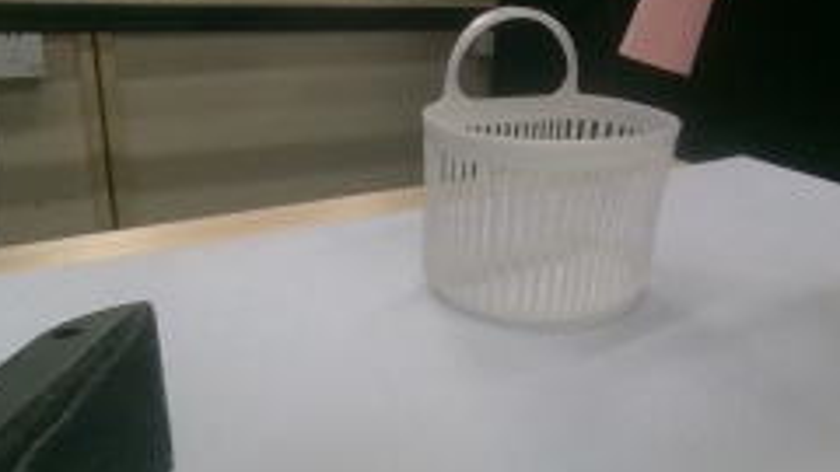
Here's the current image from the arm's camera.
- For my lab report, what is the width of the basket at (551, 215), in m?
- roughly 0.122 m
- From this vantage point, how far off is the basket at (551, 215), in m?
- roughly 0.344 m
